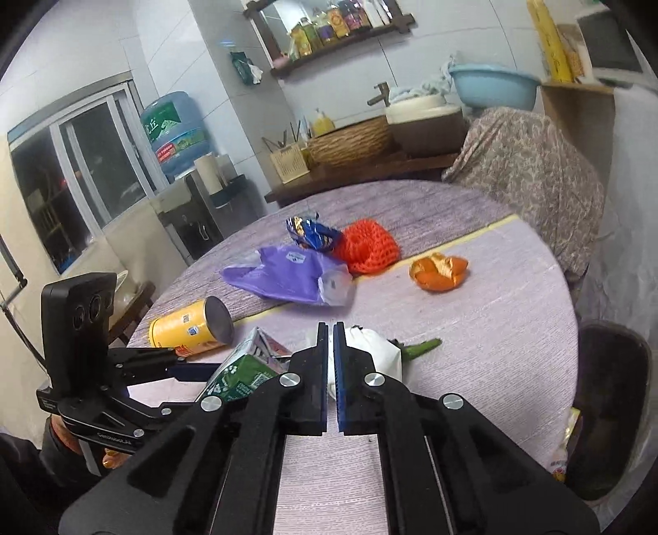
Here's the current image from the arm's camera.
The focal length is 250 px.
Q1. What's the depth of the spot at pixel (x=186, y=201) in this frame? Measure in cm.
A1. Approximately 94.9 centimeters.

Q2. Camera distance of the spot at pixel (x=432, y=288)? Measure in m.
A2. About 0.252 meters from the camera.

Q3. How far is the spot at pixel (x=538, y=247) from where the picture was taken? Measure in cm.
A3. The camera is 24.1 centimeters from the spot at pixel (x=538, y=247).

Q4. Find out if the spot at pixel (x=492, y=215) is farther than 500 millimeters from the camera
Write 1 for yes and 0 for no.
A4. 0

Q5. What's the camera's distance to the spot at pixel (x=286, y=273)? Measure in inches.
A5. About 12.8 inches from the camera.

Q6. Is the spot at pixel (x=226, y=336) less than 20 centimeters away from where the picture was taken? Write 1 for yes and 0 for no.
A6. 0

